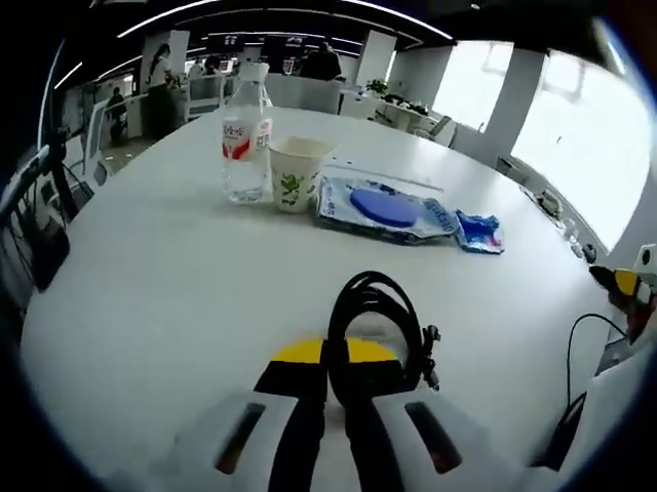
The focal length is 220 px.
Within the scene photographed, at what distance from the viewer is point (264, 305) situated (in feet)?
0.576

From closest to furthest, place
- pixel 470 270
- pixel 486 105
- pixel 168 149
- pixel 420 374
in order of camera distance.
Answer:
pixel 420 374 → pixel 470 270 → pixel 168 149 → pixel 486 105

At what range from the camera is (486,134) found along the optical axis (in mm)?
2235

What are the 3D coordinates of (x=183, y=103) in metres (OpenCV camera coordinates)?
(-2.144, -1.995, 2.008)

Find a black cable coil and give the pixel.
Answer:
(375, 318)

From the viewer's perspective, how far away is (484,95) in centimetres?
215.6

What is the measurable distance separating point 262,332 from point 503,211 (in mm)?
685

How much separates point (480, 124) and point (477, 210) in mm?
3081

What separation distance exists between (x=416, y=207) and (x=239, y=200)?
0.887ft

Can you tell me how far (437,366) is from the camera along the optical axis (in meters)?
0.160

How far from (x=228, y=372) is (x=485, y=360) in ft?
0.810

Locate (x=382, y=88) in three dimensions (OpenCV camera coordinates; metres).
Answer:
(0.774, -2.529, 2.816)

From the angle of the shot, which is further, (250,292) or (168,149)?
(168,149)

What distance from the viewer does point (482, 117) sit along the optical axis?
229.7cm

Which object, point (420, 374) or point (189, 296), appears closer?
point (420, 374)

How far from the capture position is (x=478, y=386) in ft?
0.473

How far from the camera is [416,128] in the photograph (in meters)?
2.785

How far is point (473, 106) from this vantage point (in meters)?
2.423

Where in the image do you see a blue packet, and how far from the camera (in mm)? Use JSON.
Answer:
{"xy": [385, 208], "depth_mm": 303}

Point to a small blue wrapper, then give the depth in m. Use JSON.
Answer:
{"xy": [478, 232], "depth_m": 0.329}
